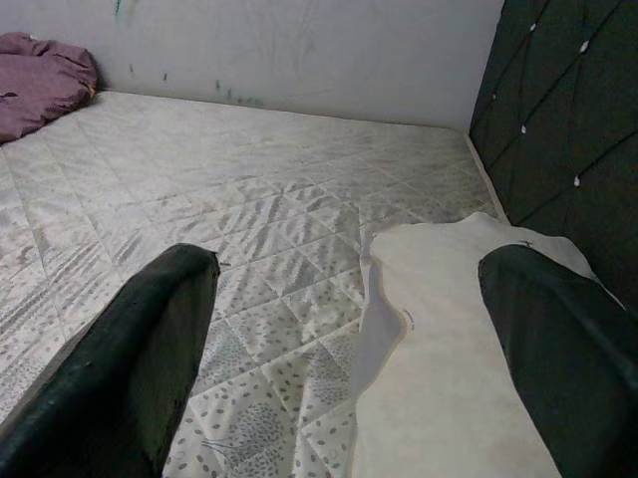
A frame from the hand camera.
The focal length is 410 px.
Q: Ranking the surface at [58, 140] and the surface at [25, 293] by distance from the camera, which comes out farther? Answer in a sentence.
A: Given the surface at [58, 140] and the surface at [25, 293], the farther one from the lens is the surface at [58, 140].
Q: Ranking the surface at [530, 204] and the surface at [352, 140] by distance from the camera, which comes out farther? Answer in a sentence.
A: Given the surface at [530, 204] and the surface at [352, 140], the farther one from the lens is the surface at [352, 140].
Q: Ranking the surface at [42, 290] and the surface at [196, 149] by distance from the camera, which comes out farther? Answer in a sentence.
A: Given the surface at [42, 290] and the surface at [196, 149], the farther one from the lens is the surface at [196, 149].
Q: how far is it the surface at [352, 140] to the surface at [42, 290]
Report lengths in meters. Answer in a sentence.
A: A string stretched from the surface at [352, 140] to the surface at [42, 290] would measure 0.830 meters.
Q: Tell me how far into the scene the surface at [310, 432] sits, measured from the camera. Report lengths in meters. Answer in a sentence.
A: The z-distance from the camera to the surface at [310, 432] is 0.474 meters.
